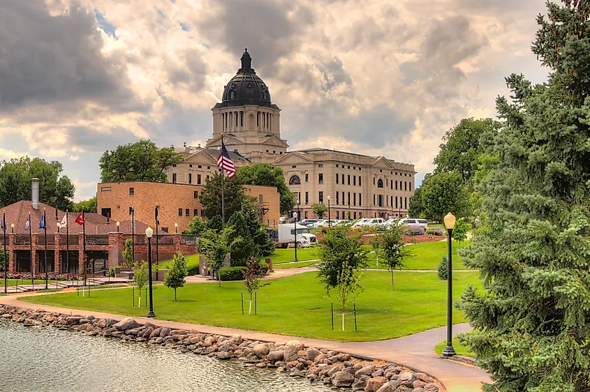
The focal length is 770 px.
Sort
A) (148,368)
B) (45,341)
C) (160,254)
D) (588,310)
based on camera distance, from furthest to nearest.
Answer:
(160,254) > (45,341) > (148,368) > (588,310)

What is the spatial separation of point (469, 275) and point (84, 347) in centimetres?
2617

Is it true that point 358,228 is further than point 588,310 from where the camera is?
Yes

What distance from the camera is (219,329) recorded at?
32250 millimetres

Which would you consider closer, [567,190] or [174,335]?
[567,190]

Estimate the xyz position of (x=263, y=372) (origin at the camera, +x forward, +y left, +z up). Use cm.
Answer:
(2602, 107, -602)

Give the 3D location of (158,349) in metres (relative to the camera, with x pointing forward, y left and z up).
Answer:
(30.84, 5.52, -6.18)

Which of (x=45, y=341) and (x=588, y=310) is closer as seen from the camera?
(x=588, y=310)

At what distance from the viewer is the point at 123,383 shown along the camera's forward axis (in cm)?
2536

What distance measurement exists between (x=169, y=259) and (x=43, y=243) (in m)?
11.8

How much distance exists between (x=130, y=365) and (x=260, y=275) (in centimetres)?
1225

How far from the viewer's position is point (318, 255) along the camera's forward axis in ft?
119

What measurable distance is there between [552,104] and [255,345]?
1620cm

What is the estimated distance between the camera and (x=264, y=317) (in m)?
35.2

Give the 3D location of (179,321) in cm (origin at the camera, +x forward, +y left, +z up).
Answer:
(3531, 535, -578)

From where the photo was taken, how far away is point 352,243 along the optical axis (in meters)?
35.2

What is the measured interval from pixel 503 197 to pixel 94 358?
1937 cm

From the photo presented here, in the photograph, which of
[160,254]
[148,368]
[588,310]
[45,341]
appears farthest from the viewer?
[160,254]

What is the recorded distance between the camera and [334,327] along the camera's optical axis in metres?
31.3

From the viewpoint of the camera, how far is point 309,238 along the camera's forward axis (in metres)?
79.5

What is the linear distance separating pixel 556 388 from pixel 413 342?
12.6 metres

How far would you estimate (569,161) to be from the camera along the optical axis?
50.7ft

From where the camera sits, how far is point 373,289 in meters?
44.6
